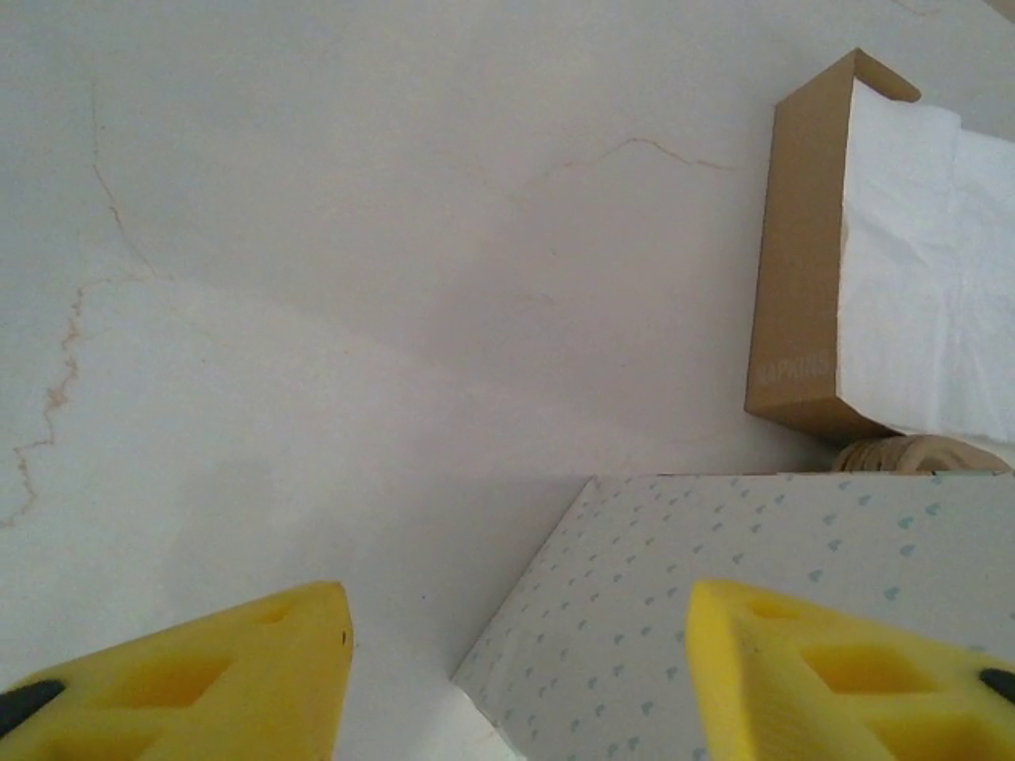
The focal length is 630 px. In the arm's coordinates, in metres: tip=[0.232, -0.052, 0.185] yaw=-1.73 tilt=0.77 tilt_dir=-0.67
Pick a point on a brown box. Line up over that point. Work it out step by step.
Brown box: at (795, 341)
Where the gripper would land: (335, 549)
Offset right in the picture ≈ 0.221 m
Offset up in the picture ≈ 0.097 m
Picture right, in the arm's axes = (cos(yaw), sin(yaw)) = (cos(-1.73), sin(-1.73)) = (-0.159, -0.987)
Picture up, in the arm's axes = (-sin(yaw), cos(yaw)) = (0.987, -0.159)
Move = offset right × picture right + offset up × picture up = 0.221 × (-0.159, -0.987) + 0.097 × (0.987, -0.159) = (0.061, -0.234) m
New position = tip + move = (0.232, -0.052) + (0.061, -0.234) = (0.293, -0.286) m
Length of the move = √(0.061² + (-0.234)²) = 0.242 m
Lined up to begin with (within 0.02 m)? 0.242 ≥ 0.02, so no
